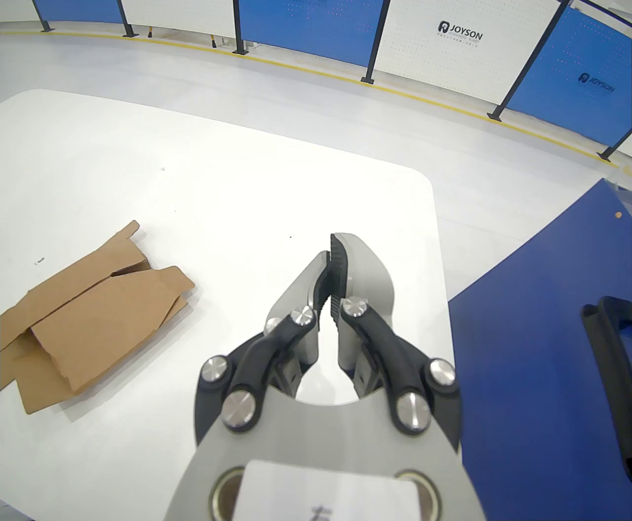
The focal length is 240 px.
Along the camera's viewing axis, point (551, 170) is 210.9 cm out.
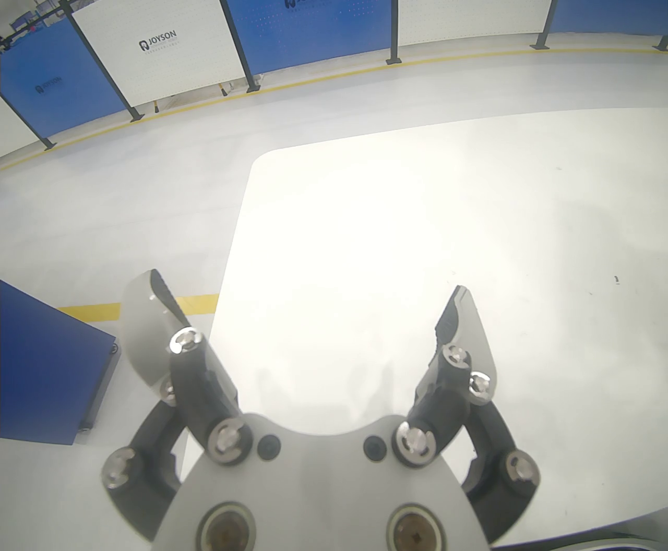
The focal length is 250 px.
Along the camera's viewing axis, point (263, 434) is 6.2 cm out.
